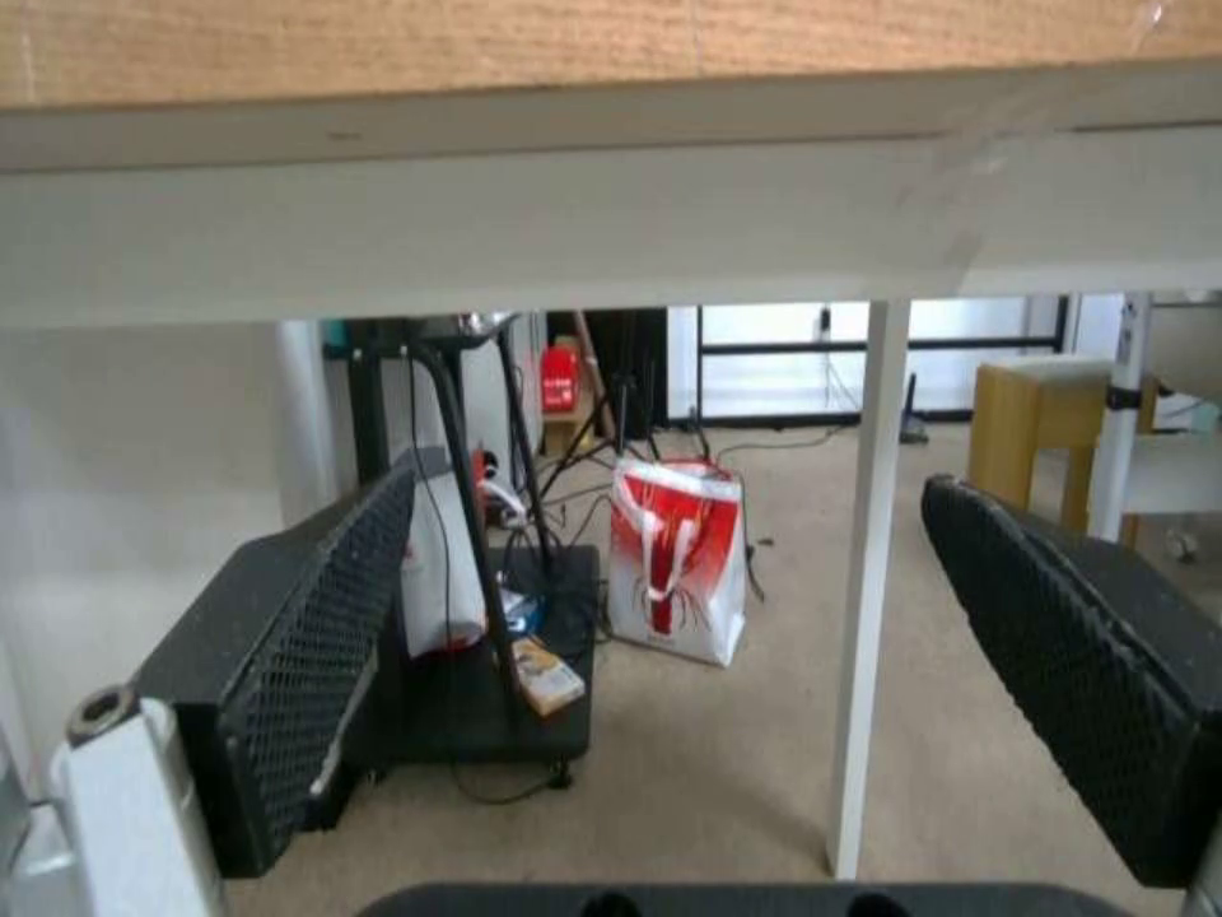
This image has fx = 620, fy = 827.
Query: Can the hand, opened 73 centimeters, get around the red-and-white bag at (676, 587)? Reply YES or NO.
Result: YES
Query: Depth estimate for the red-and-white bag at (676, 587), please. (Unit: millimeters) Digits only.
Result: 1325
